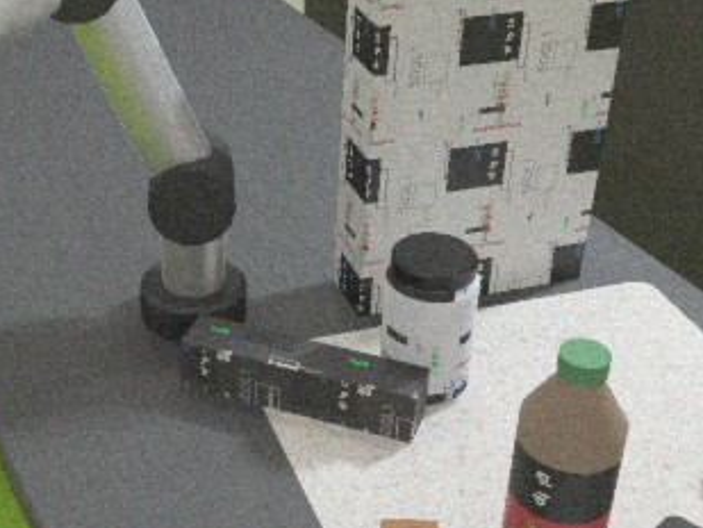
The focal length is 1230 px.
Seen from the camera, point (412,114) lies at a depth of 923 millimeters.
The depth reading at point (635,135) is 1537 millimeters.
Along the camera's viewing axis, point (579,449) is 714 millimeters out.
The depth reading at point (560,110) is 972 millimeters.
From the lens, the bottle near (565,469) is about 722 millimeters away.
